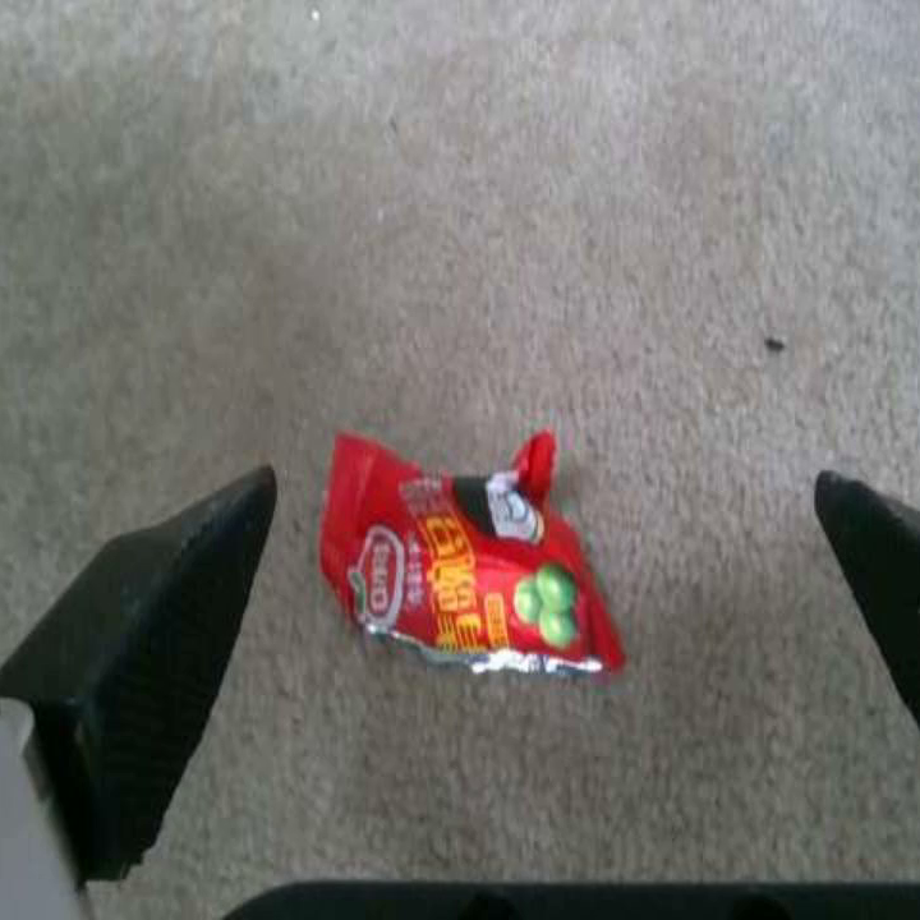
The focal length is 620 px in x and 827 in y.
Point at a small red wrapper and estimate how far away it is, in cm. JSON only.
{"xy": [464, 576], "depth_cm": 15.3}
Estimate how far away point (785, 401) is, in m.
0.178
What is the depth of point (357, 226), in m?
0.205
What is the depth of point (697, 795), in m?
0.145
